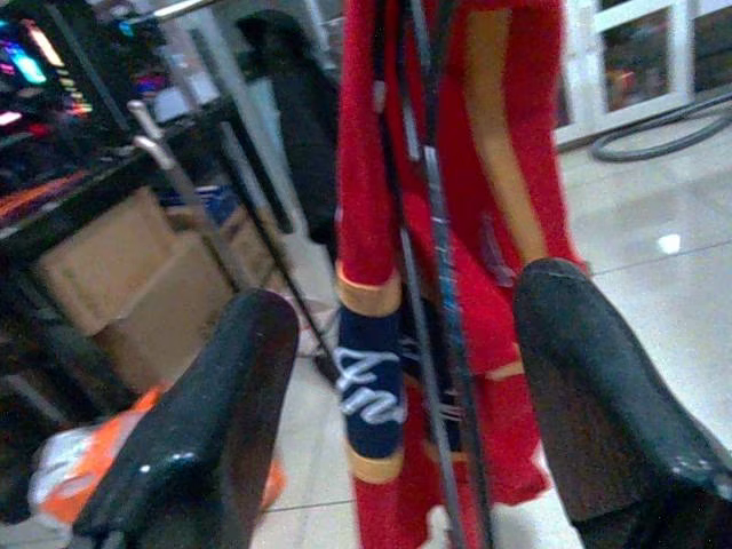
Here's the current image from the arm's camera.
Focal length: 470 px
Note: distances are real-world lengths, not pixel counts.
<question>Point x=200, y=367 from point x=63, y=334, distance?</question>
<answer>109 centimetres</answer>
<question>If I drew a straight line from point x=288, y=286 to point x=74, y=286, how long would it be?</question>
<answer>47 centimetres</answer>
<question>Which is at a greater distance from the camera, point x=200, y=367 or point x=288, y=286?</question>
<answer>point x=288, y=286</answer>
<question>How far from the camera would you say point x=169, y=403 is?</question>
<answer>6 centimetres</answer>
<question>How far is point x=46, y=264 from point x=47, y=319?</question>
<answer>11 centimetres</answer>
